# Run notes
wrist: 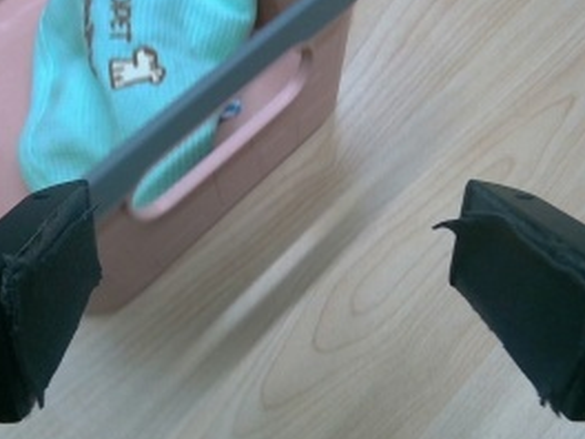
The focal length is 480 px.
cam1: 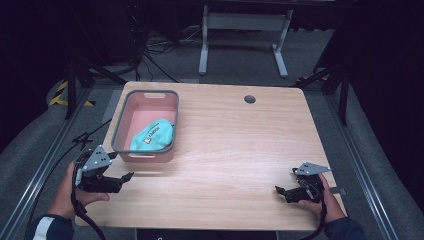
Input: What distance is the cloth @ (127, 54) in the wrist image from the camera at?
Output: 20.1 centimetres
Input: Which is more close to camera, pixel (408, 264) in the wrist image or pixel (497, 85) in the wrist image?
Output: pixel (408, 264) in the wrist image
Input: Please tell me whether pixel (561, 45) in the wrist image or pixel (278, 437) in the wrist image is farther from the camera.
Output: pixel (561, 45) in the wrist image
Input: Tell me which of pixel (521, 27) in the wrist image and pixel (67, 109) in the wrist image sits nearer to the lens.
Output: pixel (67, 109) in the wrist image
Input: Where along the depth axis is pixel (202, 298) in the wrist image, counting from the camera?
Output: 20.6 centimetres
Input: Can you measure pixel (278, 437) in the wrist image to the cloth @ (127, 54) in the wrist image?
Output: 16.8 centimetres
